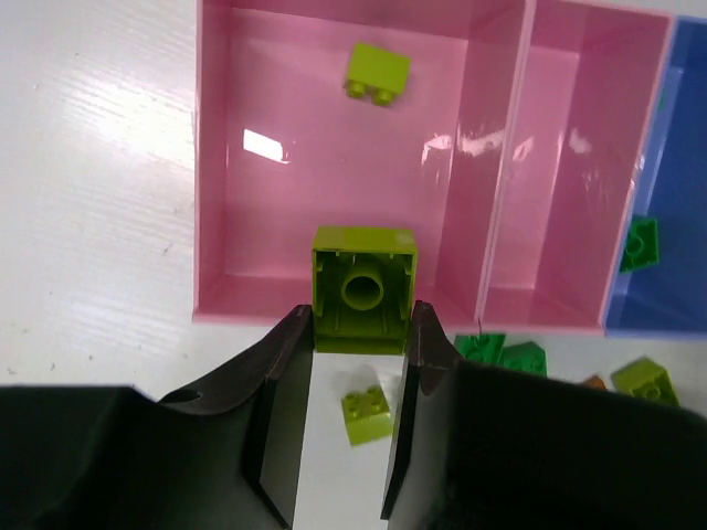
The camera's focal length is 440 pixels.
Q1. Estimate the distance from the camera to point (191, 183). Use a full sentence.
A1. Point (191, 183) appears at a camera distance of 267 mm.

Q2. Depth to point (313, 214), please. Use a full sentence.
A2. Point (313, 214) is at a depth of 279 mm.

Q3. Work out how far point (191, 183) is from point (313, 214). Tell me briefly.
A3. Straight-line distance, point (191, 183) to point (313, 214): 77 mm.

